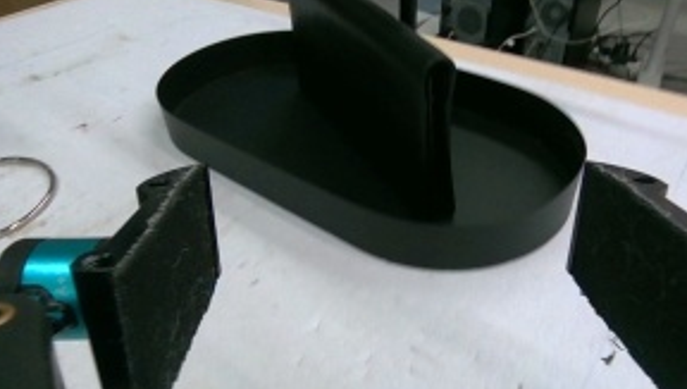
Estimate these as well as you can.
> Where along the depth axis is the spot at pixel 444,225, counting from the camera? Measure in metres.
Its depth is about 0.233 m.
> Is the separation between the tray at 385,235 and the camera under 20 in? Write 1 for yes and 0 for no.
1
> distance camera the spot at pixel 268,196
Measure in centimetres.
Close to 30.0 cm.
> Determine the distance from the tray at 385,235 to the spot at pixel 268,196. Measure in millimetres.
About 84 mm.
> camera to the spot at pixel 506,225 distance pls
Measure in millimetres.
About 235 mm.
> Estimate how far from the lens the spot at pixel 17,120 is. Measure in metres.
I'd say 0.404 m.
